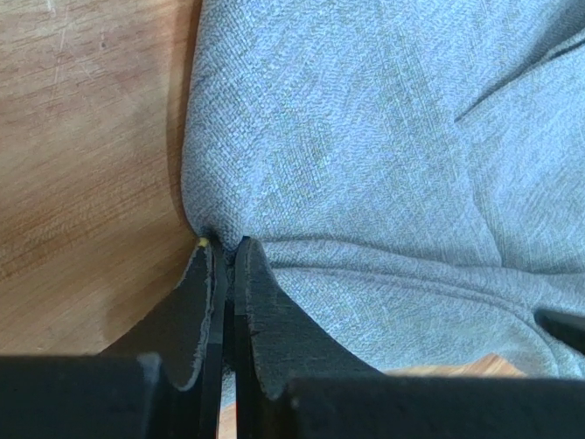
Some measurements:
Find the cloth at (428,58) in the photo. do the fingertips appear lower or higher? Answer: In the photo, the fingertips appear lower than the cloth at (428,58).
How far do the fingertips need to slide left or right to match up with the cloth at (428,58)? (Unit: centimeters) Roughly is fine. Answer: 6 centimeters right to line up with the cloth at (428,58).
